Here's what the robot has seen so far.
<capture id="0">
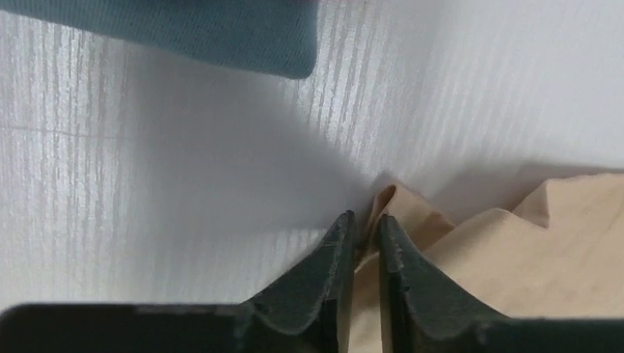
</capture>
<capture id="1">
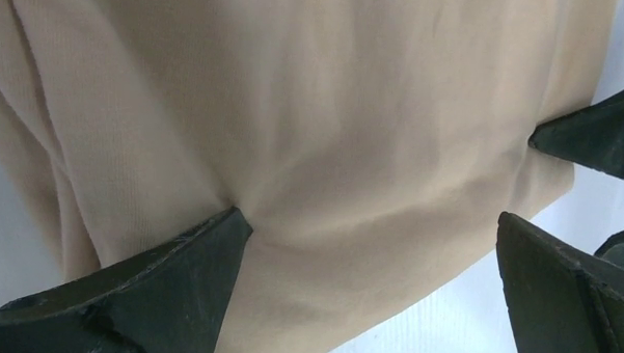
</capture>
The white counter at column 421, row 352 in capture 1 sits 0.259 meters from the camera.
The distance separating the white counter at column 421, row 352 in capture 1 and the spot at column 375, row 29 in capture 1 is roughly 0.191 meters.
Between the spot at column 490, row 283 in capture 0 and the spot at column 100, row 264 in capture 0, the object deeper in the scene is the spot at column 490, row 283 in capture 0.
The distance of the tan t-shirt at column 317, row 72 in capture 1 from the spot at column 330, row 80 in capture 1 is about 0.007 meters.
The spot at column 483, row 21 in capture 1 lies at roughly 0.190 meters from the camera.
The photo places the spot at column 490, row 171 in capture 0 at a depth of 0.162 meters.
